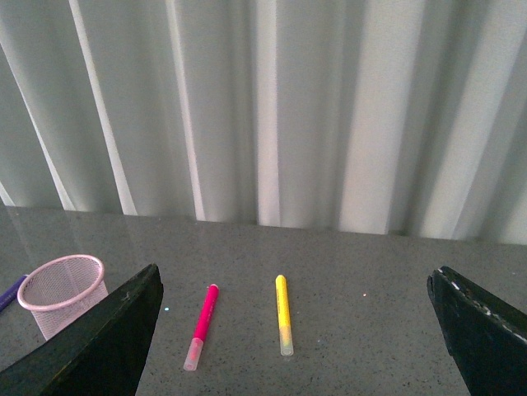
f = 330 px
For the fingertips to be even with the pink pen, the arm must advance 21.2 cm.
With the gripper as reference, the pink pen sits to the left.
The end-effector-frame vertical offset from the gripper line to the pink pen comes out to 28.8 cm down.
